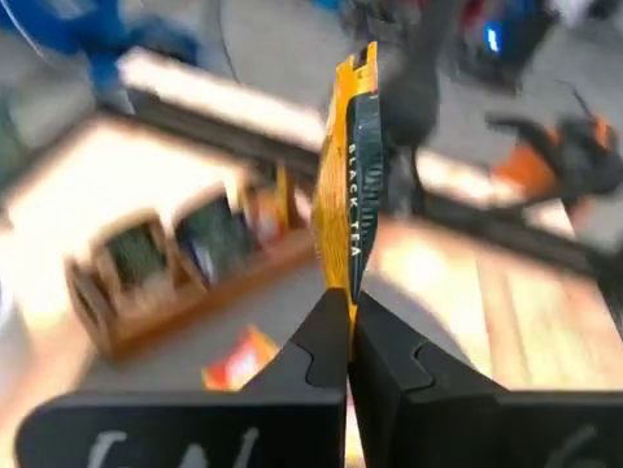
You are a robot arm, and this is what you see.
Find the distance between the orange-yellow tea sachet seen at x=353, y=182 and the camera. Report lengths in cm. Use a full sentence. The distance from the camera to the orange-yellow tea sachet seen at x=353, y=182 comes out to 10.0 cm.
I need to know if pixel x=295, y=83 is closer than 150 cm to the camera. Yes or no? no
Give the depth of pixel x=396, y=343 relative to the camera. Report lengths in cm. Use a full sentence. From the viewpoint of this photo, pixel x=396, y=343 is 7.4 cm away.
